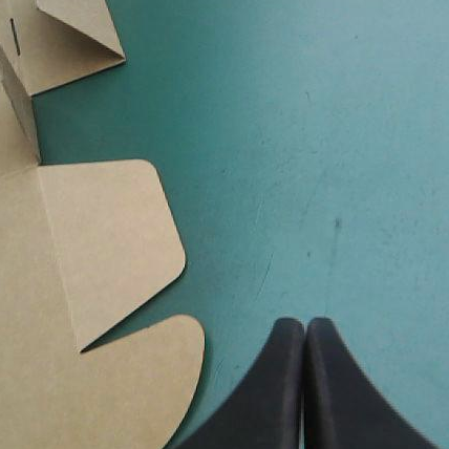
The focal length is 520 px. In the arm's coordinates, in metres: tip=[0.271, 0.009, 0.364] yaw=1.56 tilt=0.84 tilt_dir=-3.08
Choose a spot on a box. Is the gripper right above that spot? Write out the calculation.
Box: pixel (58, 305)
Spot straight below the gripper: (324, 443)
Error right in the picture ~ -0.218 m
Error up in the picture ~ 0.100 m
Picture right, in the arm's axes = (cos(yaw), sin(yaw)) = (cos(1.56), sin(1.56)) = (0.011, 1.000)
Picture up, in the arm's axes = (-sin(yaw), cos(yaw)) = (-1.000, 0.011)
Move = error right * picture right + error up * picture up = -0.218 * (0.011, 1.000) + 0.100 * (-1.000, 0.011) = (-0.102, -0.217) m
New position = tip + move = (0.271, 0.009) + (-0.102, -0.217) = (0.169, -0.208) m
Length of the move = sqrt((-0.102)**2 + (-0.217)**2) = 0.240 m
Lined up (within 0.02 m)? 0.240 >= 0.02, so no
